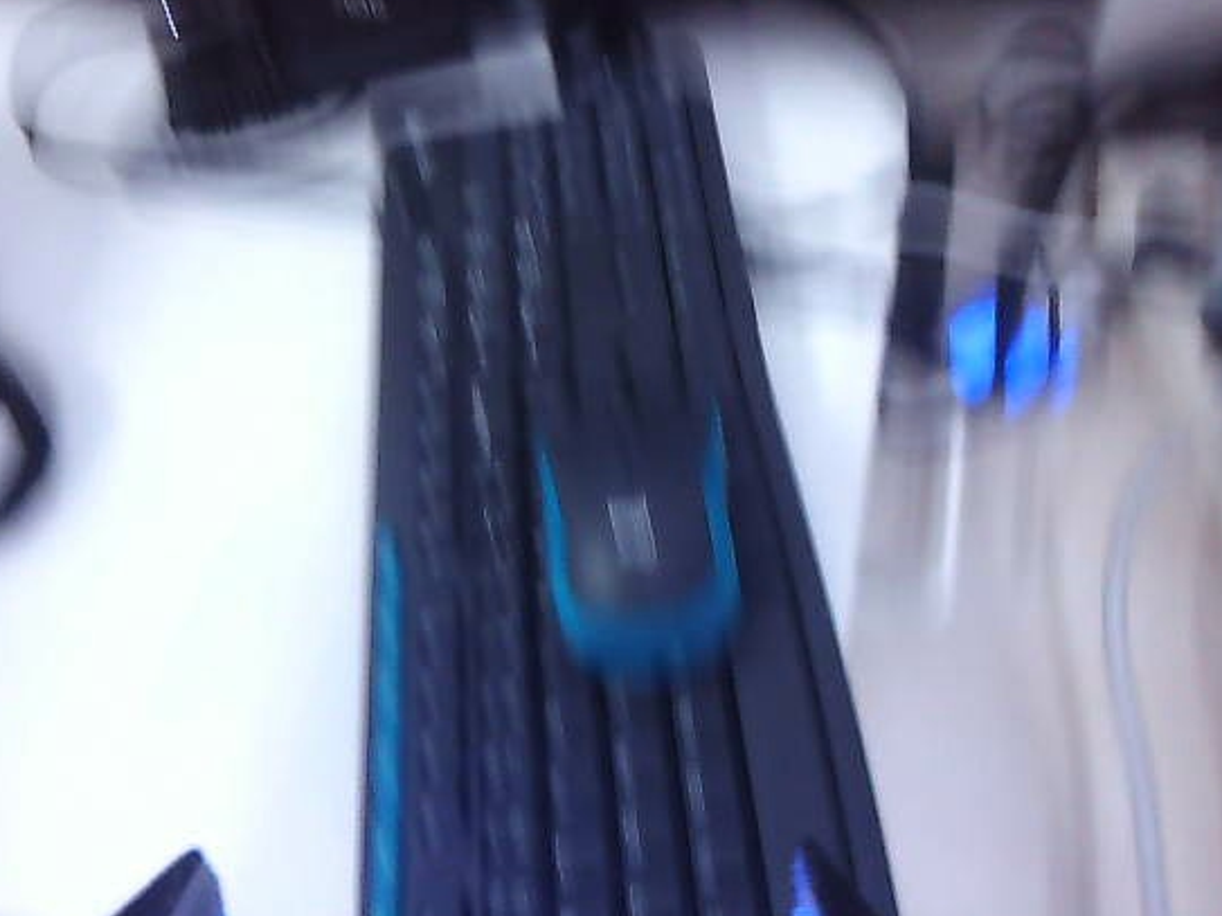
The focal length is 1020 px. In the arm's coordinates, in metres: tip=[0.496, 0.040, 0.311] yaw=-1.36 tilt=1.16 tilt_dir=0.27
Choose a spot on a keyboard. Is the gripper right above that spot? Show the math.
Keyboard: pixel (511, 694)
Spot straight below the gripper: below the picture
Error right in the picture ≈ -0.048 m
Error up in the picture ≈ 0.095 m
Picture right, in the arm's axes = (cos(yaw), sin(yaw)) = (cos(-1.36), sin(-1.36)) = (0.209, -0.978)
Picture up, in the arm's axes = (-sin(yaw), cos(yaw)) = (0.978, 0.209)
Move = error right × picture right + error up × picture up = -0.048 × (0.209, -0.978) + 0.095 × (0.978, 0.209) = (0.083, 0.067) m
New position = tip + move = (0.496, 0.040) + (0.083, 0.067) = (0.579, 0.107) m
Length of the move = √(0.083² + 0.067²) = 0.107 m
Lined up (within 0.02 m)? 0.107 ≥ 0.02, so no
